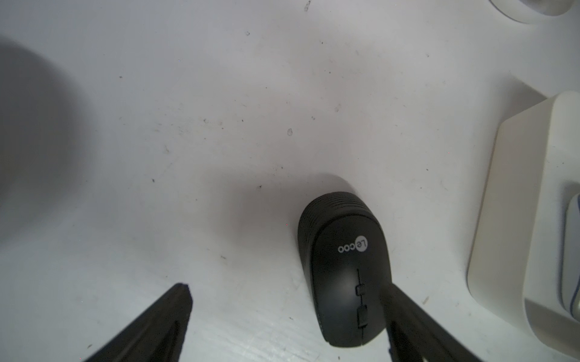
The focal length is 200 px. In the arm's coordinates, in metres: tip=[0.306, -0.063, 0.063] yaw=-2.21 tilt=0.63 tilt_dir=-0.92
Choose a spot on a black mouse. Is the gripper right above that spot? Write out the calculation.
Black mouse: pixel (343, 250)
Spot straight below the gripper: (272, 261)
Gap right in the picture ≈ 0.041 m
Gap up in the picture ≈ 0.012 m
Picture right, in the arm's axes = (cos(yaw), sin(yaw)) = (cos(-2.21), sin(-2.21)) = (-0.597, -0.803)
Picture up, in the arm's axes = (-sin(yaw), cos(yaw)) = (0.803, -0.597)
Move = gap right · picture right + gap up · picture up = 0.041 · (-0.597, -0.803) + 0.012 · (0.803, -0.597) = (-0.015, -0.040) m
New position = tip + move = (0.306, -0.063) + (-0.015, -0.040) = (0.291, -0.103) m
Length of the move = √((-0.015)² + (-0.040)²) = 0.043 m
Lined up (within 0.02 m)? 0.043 ≥ 0.02, so no
